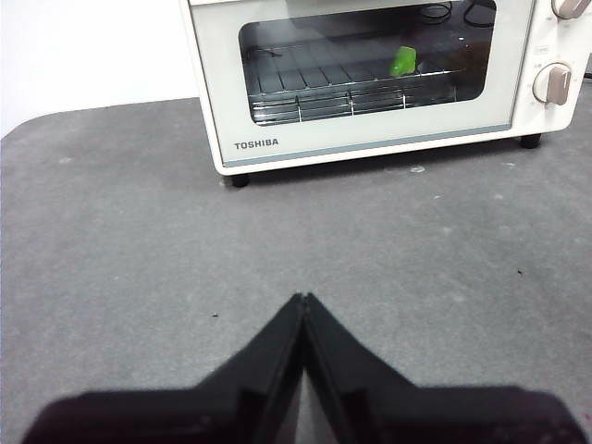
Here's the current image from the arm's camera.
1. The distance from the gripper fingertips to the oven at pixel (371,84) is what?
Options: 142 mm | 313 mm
313 mm
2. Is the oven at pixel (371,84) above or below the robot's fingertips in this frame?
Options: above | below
above
